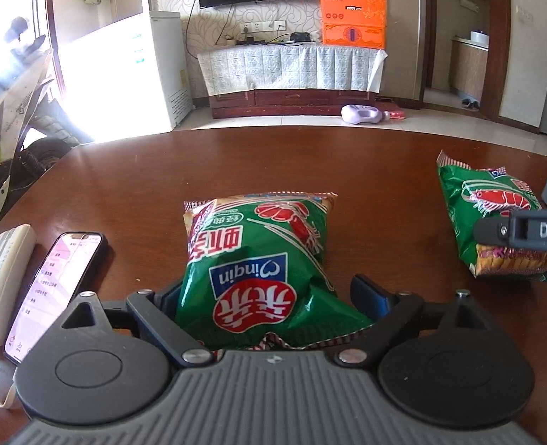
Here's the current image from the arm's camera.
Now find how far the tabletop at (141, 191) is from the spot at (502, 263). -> 14.0 in.
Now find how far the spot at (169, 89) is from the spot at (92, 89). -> 23.8 in.
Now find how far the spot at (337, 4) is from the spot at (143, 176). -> 63.9 in.
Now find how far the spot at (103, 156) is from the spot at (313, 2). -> 78.3 in.
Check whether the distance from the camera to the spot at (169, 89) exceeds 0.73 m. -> Yes.
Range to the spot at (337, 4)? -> 46.1 in.
